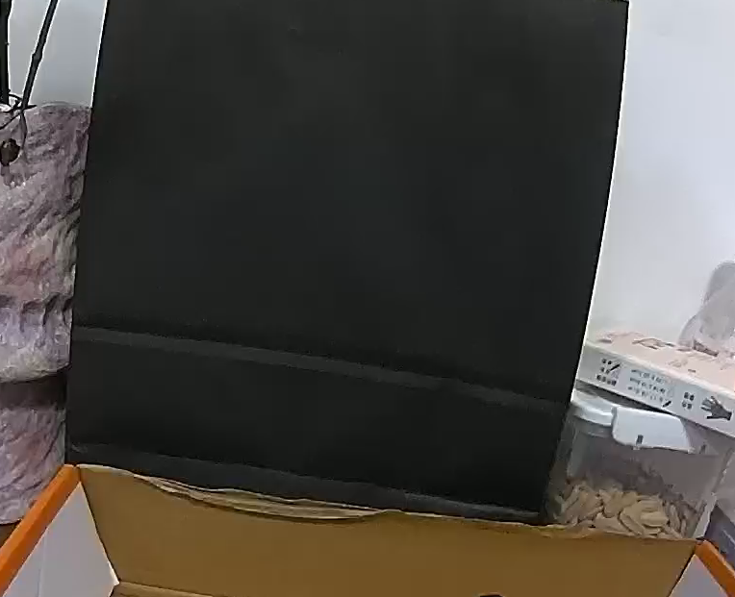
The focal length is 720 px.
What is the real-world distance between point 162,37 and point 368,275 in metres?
0.15

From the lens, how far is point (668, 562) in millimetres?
336

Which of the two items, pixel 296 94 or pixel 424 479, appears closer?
pixel 296 94

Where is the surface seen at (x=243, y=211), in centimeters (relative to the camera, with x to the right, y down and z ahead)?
(-5.7, -4.2, 33.5)

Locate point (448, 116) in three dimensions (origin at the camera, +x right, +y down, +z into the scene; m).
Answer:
(0.039, -0.085, 0.328)

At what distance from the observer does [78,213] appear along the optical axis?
0.35 m

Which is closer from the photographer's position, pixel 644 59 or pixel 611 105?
pixel 611 105

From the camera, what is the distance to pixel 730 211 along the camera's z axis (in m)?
0.45

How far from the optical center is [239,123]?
1.078ft

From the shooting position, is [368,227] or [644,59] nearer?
[368,227]

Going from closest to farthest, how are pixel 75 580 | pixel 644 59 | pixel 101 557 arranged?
pixel 75 580
pixel 101 557
pixel 644 59

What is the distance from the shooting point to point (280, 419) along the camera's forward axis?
350mm

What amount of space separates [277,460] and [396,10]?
0.754 ft

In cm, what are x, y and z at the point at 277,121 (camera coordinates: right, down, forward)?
(-4.0, -8.4, 32.9)

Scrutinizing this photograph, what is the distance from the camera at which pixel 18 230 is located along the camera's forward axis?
323 mm

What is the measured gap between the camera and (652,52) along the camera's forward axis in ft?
1.42

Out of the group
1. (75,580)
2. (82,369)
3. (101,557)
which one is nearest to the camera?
(75,580)

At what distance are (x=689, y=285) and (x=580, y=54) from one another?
0.21 meters

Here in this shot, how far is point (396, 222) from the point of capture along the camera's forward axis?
337 millimetres

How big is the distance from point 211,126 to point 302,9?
0.07 m

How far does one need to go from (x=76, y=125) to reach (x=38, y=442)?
178mm

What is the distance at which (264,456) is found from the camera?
353 mm

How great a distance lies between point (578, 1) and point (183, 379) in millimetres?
268
